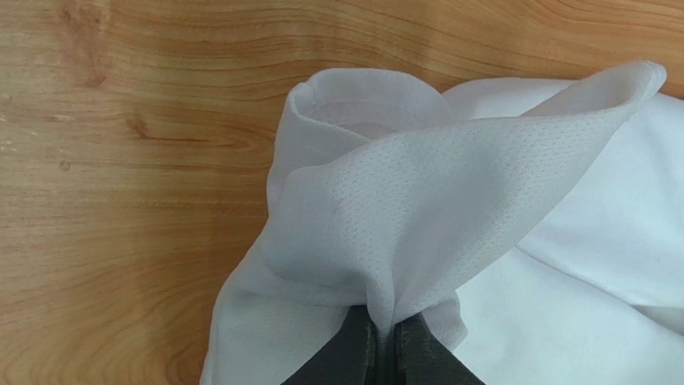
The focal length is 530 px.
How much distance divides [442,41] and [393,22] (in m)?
0.024

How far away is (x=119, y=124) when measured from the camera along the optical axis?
0.186 m

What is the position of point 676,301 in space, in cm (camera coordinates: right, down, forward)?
(20.6, 6.6, 30.1)

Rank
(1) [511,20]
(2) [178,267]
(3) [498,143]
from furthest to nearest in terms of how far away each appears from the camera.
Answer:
(1) [511,20], (2) [178,267], (3) [498,143]

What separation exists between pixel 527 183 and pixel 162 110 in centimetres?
12.8

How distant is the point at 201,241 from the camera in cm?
20.3

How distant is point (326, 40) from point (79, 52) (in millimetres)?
83

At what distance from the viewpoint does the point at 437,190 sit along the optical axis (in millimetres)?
122

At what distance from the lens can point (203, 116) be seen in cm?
19.5

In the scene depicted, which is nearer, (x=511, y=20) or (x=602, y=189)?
(x=511, y=20)

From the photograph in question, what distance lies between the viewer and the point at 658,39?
264 millimetres

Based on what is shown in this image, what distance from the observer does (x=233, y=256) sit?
0.209 m

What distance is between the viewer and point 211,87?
19.4 centimetres

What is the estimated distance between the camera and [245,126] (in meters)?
0.201

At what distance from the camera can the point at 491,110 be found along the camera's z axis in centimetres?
22.1

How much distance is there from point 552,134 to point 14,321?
0.184 meters

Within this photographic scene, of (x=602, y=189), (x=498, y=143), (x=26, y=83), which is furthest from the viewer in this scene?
(x=602, y=189)

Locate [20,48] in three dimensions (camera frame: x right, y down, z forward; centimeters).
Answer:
(-9.7, -4.4, 17.3)

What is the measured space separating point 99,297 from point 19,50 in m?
0.085

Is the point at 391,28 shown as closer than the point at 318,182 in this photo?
No

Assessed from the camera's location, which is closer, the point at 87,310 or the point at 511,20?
the point at 87,310

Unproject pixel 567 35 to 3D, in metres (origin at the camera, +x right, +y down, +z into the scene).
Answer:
(0.106, -0.074, 0.243)

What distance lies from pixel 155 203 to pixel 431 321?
117mm
